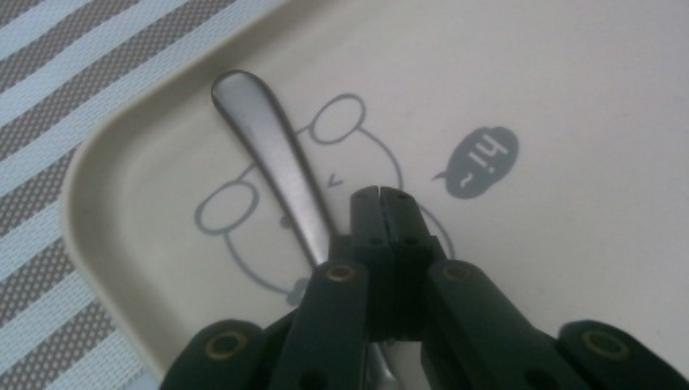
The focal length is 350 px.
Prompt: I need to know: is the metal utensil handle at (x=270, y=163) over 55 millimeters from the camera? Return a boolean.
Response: true

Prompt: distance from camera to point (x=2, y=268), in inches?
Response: 4.2 inches

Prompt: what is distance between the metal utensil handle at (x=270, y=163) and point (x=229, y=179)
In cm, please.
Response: 1.4 centimeters

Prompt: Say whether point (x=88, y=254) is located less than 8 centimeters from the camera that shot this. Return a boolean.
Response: false

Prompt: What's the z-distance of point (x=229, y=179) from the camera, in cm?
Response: 11.5 centimeters

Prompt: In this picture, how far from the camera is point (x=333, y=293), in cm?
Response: 6.2 centimeters

